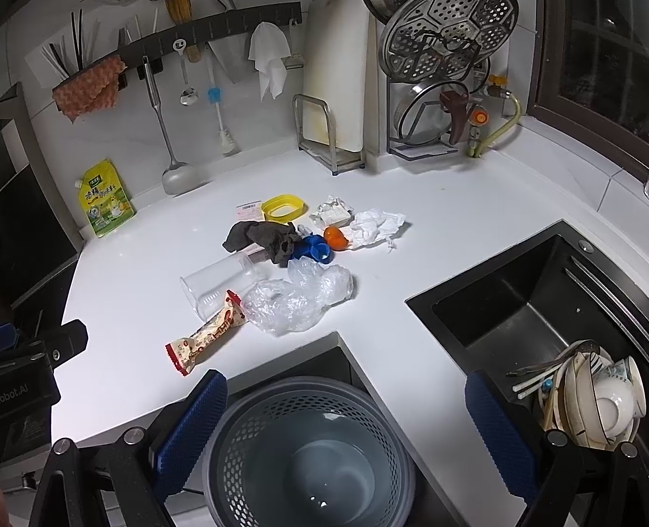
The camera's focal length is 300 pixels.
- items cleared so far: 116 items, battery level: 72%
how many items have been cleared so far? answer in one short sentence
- 116 items have been cleared so far.
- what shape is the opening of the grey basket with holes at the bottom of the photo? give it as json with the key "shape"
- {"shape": "round"}
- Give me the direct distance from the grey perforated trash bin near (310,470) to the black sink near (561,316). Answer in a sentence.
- It's about 621 mm.
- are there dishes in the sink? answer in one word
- yes
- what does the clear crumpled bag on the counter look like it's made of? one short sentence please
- it looks like it's made of thin plastic.
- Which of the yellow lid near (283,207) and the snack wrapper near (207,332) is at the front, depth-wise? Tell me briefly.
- The snack wrapper, I think.
